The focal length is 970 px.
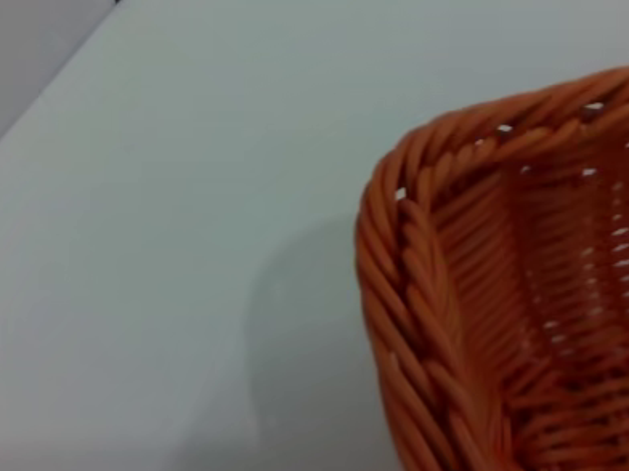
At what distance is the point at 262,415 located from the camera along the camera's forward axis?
32.6 centimetres

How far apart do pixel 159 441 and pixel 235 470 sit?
0.089ft

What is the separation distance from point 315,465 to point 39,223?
0.463 ft

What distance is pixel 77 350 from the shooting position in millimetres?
341

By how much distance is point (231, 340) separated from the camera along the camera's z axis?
1.122ft

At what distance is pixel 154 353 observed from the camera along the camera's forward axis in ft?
1.116

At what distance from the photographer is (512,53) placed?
40.7 centimetres

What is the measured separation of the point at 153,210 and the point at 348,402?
107mm

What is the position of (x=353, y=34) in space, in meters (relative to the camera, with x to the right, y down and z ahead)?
(0.017, -0.086, 0.415)

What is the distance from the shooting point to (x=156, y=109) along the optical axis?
1.301 feet

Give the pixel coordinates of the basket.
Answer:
(565, 364)

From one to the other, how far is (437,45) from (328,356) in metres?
0.149

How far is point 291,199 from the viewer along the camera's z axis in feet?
1.223

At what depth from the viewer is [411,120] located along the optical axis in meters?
0.390

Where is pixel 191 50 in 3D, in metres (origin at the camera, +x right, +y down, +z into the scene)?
(-0.052, -0.080, 0.413)
